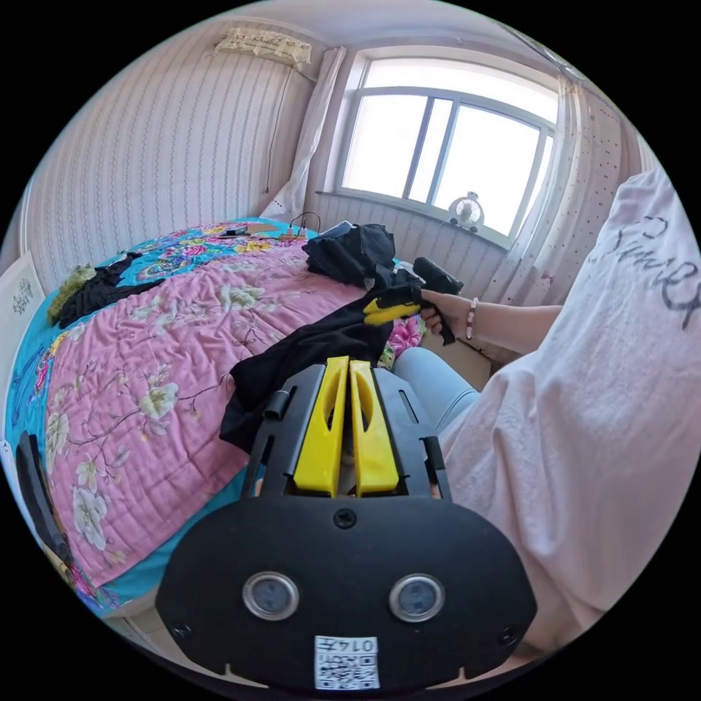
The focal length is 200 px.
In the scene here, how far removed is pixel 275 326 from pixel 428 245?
1.763m

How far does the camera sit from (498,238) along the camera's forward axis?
1412 mm

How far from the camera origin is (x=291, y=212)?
2077 millimetres

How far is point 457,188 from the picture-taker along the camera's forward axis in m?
1.393

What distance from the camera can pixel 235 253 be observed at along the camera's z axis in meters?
1.017

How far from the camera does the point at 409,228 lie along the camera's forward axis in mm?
1736

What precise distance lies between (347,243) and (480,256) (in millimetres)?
1381

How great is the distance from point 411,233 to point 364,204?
62.0cm

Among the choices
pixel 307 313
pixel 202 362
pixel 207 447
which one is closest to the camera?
pixel 207 447

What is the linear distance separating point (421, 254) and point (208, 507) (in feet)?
7.193

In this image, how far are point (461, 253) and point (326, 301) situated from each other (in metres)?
1.554

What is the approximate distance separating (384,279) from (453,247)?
1.311 metres

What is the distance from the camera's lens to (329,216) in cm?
211.4

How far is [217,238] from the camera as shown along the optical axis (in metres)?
1.191

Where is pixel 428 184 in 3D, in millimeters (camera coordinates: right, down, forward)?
(743, -1715, 1526)

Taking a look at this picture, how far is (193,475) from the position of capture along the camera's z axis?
266 mm

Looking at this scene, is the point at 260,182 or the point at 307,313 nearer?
the point at 307,313

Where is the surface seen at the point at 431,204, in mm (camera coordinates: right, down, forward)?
(771, -1509, 1618)

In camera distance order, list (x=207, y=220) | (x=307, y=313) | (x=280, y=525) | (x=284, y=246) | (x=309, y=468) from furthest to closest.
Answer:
(x=207, y=220), (x=284, y=246), (x=307, y=313), (x=309, y=468), (x=280, y=525)

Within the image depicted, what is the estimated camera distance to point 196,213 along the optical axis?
4.591 ft

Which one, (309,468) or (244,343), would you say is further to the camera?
(244,343)

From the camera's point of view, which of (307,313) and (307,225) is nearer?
(307,313)

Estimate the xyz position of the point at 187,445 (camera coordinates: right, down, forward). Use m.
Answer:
(-0.320, 0.168, 0.294)
